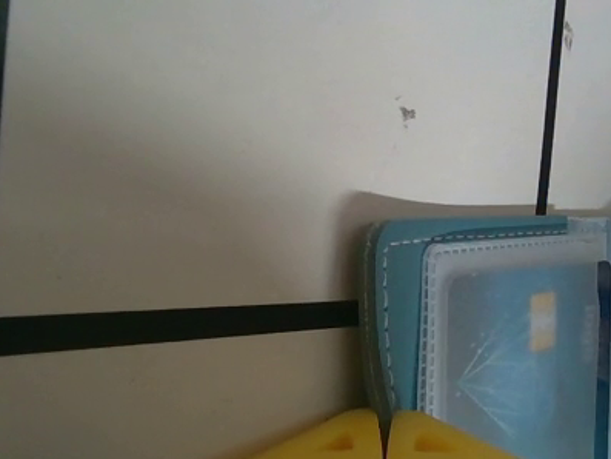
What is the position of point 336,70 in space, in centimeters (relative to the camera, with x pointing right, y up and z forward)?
(0.4, 2.3, 8.7)

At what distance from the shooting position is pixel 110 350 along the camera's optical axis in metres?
0.071

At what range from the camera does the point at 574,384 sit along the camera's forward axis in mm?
118

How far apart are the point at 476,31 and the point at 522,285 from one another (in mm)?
46

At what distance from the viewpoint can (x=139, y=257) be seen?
72 millimetres

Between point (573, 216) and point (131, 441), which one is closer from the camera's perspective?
point (131, 441)

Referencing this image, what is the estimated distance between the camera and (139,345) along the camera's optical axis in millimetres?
73

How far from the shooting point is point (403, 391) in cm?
9.1

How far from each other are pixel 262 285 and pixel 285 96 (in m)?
0.025

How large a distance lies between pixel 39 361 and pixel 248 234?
28mm

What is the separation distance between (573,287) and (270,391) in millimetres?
68

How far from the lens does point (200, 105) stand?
7.5 cm

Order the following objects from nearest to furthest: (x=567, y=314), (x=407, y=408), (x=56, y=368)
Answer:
(x=56, y=368) < (x=407, y=408) < (x=567, y=314)

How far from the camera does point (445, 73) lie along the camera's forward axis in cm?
10.0

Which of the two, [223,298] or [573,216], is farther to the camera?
[573,216]

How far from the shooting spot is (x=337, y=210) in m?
0.089

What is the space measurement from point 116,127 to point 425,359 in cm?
5.6

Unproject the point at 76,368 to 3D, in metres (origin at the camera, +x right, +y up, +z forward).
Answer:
(-0.025, -0.015, 0.069)

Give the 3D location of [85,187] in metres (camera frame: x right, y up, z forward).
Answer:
(-0.023, 0.005, 0.068)

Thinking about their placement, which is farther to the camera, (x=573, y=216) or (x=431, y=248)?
(x=573, y=216)

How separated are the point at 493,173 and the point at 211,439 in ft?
0.220

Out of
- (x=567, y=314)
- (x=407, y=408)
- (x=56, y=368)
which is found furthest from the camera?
(x=567, y=314)

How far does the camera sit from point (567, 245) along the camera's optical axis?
0.116 metres
